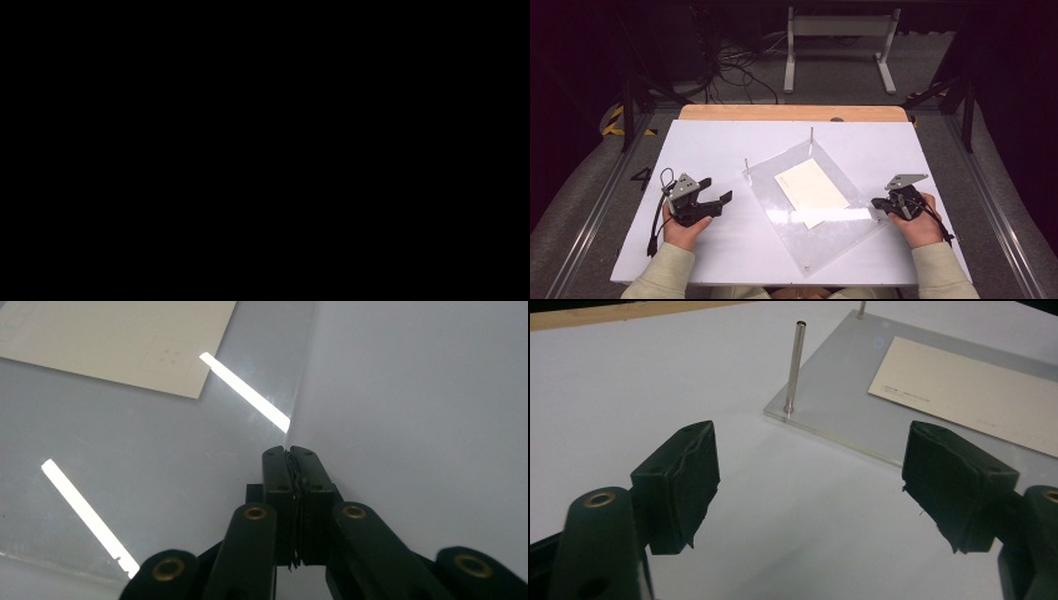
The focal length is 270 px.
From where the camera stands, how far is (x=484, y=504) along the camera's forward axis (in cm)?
11.9

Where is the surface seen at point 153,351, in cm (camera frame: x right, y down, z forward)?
(-6.0, -5.5, 14.7)

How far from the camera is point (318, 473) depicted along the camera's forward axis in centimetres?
8.6

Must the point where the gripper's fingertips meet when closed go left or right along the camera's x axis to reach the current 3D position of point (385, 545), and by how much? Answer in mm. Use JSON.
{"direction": "right", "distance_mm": 17}

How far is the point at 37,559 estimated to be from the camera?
0.356 ft

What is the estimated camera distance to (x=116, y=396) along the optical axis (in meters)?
0.137

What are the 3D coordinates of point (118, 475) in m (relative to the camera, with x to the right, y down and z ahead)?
(-0.065, 0.011, 0.122)

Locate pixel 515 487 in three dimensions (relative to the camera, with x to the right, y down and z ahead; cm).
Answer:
(11.4, 1.6, 12.2)

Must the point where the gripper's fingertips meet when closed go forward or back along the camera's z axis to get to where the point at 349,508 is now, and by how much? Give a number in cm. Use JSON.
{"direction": "back", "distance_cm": 4.0}

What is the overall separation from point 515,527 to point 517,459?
3.3 cm

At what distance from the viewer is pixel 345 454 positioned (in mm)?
126

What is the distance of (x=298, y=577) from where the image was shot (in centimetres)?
10.6

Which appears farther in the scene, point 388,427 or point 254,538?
point 388,427

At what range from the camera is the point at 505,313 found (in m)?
0.160

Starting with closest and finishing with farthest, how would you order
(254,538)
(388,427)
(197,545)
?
1. (254,538)
2. (197,545)
3. (388,427)

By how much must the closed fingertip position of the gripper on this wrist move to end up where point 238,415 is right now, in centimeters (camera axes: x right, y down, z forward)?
(-2.1, -2.6, 2.2)

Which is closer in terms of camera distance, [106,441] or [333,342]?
[106,441]

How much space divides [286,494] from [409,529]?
70mm

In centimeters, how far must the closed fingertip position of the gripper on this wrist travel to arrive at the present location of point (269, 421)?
3.1

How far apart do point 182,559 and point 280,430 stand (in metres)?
0.085

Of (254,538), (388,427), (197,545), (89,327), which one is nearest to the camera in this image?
(254,538)

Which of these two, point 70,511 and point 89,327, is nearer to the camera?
point 70,511

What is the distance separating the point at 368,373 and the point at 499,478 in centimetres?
7.8

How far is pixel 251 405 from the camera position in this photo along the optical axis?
5.35 inches

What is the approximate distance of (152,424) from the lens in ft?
0.431

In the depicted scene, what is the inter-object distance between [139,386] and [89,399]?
0.025 m

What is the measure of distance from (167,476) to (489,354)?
0.184 meters
